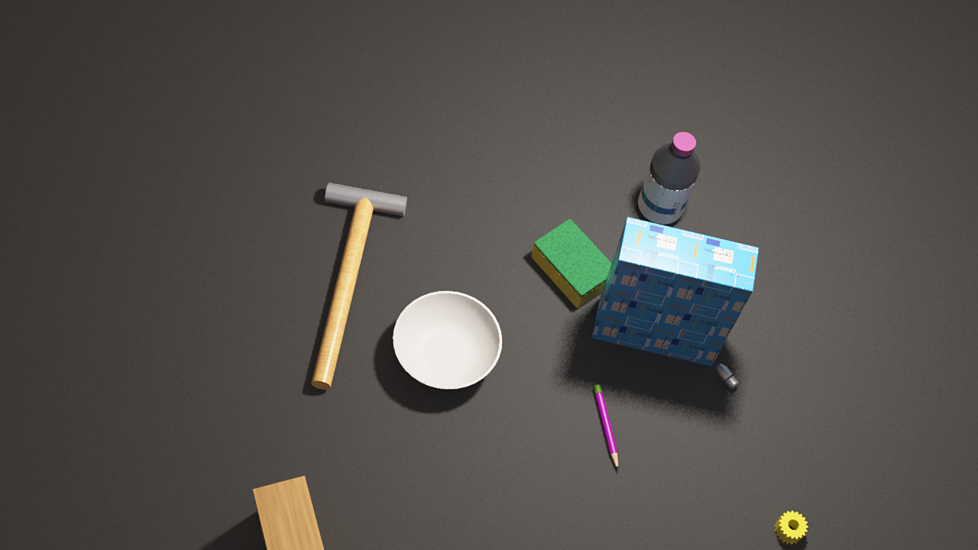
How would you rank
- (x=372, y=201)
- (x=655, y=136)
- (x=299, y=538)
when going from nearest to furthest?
(x=299, y=538) → (x=372, y=201) → (x=655, y=136)

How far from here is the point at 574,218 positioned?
186.7 centimetres

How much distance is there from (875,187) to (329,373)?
2.759ft

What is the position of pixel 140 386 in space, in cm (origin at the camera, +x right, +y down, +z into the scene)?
(-44.1, 14.1, 168.8)

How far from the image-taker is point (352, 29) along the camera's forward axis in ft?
6.545

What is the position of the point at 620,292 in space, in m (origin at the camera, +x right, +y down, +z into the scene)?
(0.163, 0.021, 1.657)

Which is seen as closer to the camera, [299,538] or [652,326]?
[299,538]

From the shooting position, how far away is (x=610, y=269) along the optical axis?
1.728 meters

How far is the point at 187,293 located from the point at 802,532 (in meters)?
0.846

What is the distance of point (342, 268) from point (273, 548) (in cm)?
40.8

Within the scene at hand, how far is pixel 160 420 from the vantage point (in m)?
1.668

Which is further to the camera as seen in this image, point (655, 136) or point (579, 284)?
point (655, 136)

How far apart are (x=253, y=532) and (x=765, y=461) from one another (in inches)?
25.72

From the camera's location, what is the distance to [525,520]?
1646 mm

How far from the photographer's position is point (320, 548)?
152.9 centimetres

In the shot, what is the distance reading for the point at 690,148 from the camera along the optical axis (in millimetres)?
1733

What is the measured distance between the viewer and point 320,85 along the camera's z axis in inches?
76.35

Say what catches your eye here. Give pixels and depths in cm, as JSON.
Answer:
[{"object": "bottle", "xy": [669, 181], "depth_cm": 176.7}, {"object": "sponge", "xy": [572, 262], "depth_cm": 178.6}]
